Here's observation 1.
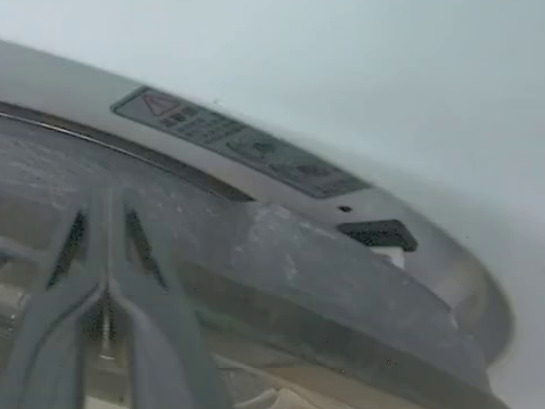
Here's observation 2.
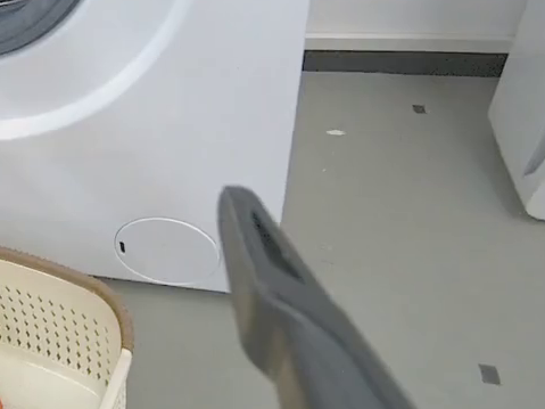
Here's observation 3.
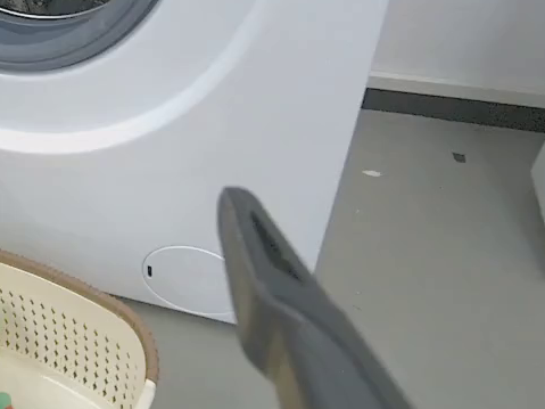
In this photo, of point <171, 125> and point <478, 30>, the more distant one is point <478, 30>.
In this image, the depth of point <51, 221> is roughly 566 millimetres.
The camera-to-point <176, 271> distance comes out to 593 millimetres.
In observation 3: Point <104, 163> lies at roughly 501 millimetres from the camera.
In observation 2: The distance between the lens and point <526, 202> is 783 millimetres.
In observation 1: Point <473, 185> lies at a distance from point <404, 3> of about 63 millimetres.
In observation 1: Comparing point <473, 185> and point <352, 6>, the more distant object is point <473, 185>.
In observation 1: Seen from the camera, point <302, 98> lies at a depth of 132 millimetres.
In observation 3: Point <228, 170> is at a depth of 491 millimetres.
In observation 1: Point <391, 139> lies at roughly 144 millimetres from the camera.
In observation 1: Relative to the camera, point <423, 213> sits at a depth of 171 millimetres.
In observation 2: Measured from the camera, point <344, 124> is 928 millimetres away.
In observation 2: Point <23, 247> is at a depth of 602 millimetres.
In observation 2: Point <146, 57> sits 438 millimetres from the camera.
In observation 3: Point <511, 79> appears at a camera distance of 974 millimetres.
